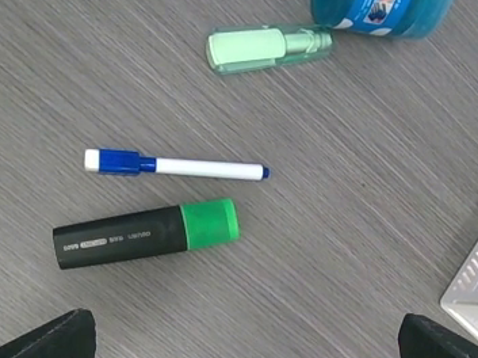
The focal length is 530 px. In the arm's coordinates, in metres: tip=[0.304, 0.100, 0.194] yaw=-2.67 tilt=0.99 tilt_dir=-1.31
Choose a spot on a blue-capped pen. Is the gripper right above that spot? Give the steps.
Blue-capped pen: at (99, 160)
Going straight down, the gripper lands at: (159, 310)
Error right in the image ≈ -0.037 m
Error up in the image ≈ 0.085 m
Image right, in the arm's axes = (cos(yaw), sin(yaw)) = (cos(-2.67), sin(-2.67)) = (-0.891, -0.454)
Image up, in the arm's axes = (-sin(yaw), cos(yaw)) = (0.454, -0.891)
Move = error right * image right + error up * image up = -0.037 * (-0.891, -0.454) + 0.085 * (0.454, -0.891) = (0.072, -0.059) m
New position = tip + move = (0.304, 0.100) + (0.072, -0.059) = (0.376, 0.041) m
Length of the move = sqrt(0.072^2 + (-0.059)^2) = 0.093 m
Lined up (within 0.02 m)? 0.093 >= 0.02, so no
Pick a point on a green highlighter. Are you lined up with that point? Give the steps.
Green highlighter: at (239, 49)
Going straight down, the gripper lands at: (159, 310)
Error right in the image ≈ 0.043 m
Error up in the image ≈ 0.161 m
Image right, in the arm's axes = (cos(yaw), sin(yaw)) = (cos(-2.67), sin(-2.67)) = (-0.891, -0.454)
Image up, in the arm's axes = (-sin(yaw), cos(yaw)) = (0.454, -0.891)
Move = error right * image right + error up * image up = 0.043 * (-0.891, -0.454) + 0.161 * (0.454, -0.891) = (0.035, -0.163) m
New position = tip + move = (0.304, 0.100) + (0.035, -0.163) = (0.339, -0.063) m
Length of the move = sqrt(0.035^2 + (-0.163)^2) = 0.167 m
Lined up (within 0.02 m)? 0.167 >= 0.02, so no
